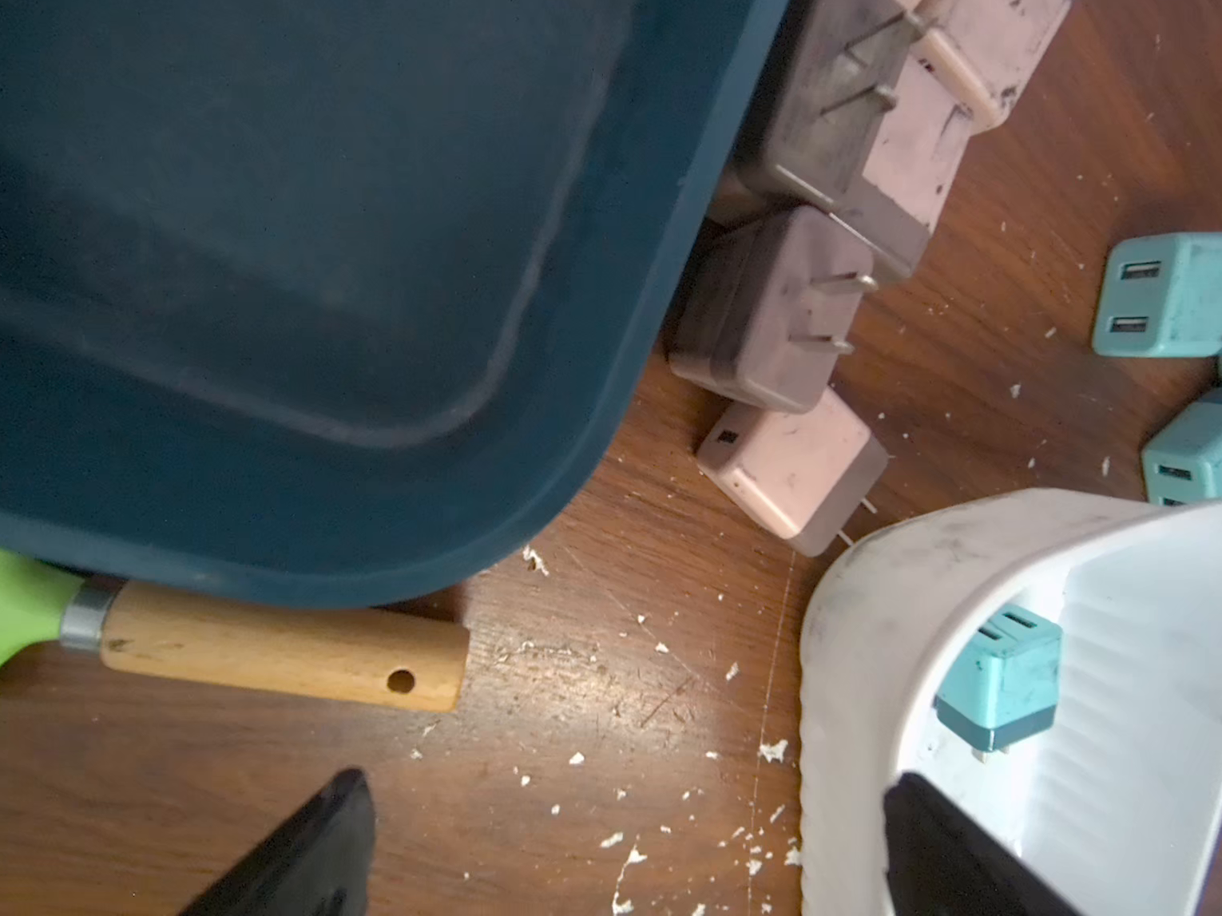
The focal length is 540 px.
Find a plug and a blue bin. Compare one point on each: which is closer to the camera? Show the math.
Plug: at (997, 701), depth ≈ 21.1 cm
Blue bin: at (278, 222), depth ≈ 12.6 cm
Compare the depths: 12.6 < 21.1
Closer to the camera: blue bin
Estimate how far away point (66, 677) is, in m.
0.135
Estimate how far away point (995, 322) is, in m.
0.204
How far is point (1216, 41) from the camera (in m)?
0.204
